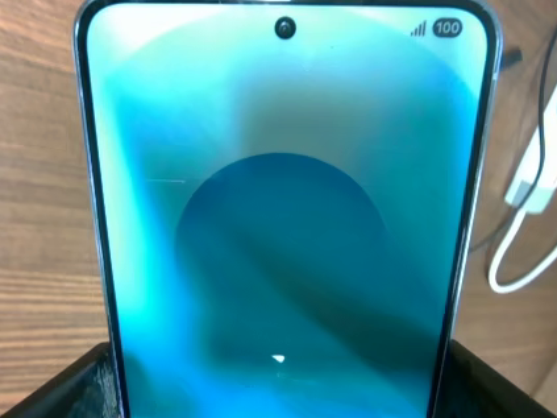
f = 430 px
### How far off is point (102,140) from point (323,272) (millimeters)?
47

### Find the distance between point (257,135) and the camera. (Unit: millimeters)
74

### Point (113,206) — depth (millimeters)?
78

### Find the depth of point (237,405). (Unit: millimeters)
92

### If I drew a straight line from point (237,405) to point (277,195), how long would it be (millimeters)?
48

### Camera-to-point (324,248) range (millimeters)?
81

### From this vantage point, how far off is point (277,195) (millimeters)?
77

